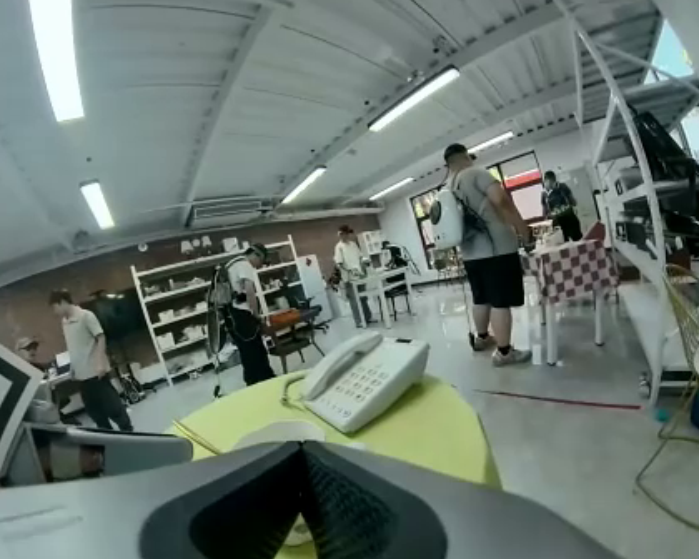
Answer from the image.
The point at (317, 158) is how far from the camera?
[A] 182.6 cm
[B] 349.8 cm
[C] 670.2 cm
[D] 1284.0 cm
[B]

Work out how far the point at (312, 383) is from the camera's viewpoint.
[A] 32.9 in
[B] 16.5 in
[B]

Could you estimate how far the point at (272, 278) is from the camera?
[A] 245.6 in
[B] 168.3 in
[B]

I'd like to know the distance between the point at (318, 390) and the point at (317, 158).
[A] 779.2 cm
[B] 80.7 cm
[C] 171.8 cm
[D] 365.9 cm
[D]

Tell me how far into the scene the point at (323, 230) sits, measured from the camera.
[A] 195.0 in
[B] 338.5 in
[A]

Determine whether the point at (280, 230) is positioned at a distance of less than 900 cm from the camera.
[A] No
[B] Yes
[B]

